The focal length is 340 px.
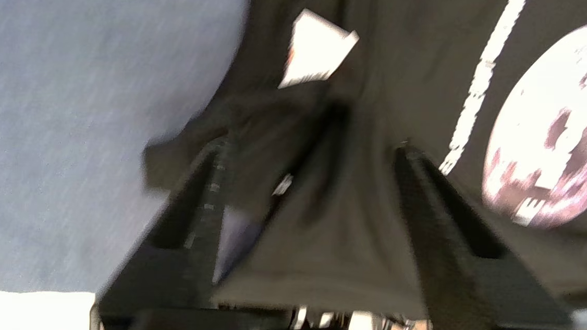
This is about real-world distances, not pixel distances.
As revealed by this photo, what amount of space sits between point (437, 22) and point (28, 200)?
0.188 m

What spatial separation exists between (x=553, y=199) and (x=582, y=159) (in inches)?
1.17

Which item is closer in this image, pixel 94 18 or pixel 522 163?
pixel 94 18

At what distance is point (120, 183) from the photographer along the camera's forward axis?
0.140 m

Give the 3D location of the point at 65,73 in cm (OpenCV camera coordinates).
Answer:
(-8.0, -3.2, 11.6)

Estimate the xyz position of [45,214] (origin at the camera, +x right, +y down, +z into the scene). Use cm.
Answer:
(-10.5, 2.1, 14.0)

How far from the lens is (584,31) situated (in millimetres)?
177

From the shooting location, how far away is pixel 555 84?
18.5 cm

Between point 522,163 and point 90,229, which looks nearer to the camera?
point 90,229

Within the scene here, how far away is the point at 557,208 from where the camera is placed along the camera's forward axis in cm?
22.5

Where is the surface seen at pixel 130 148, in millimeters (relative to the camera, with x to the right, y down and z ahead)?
(-66, -6, 134)

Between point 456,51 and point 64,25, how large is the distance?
0.535ft

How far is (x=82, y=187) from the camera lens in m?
0.137

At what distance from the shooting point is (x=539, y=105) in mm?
187

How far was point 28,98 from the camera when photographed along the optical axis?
0.115m

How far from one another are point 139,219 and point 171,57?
0.075 meters

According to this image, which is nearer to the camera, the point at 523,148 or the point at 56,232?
the point at 56,232

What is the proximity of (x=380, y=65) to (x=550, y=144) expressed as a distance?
12.8 cm

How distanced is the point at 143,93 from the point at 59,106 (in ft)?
0.095

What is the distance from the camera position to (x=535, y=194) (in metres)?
0.215

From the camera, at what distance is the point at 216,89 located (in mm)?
136
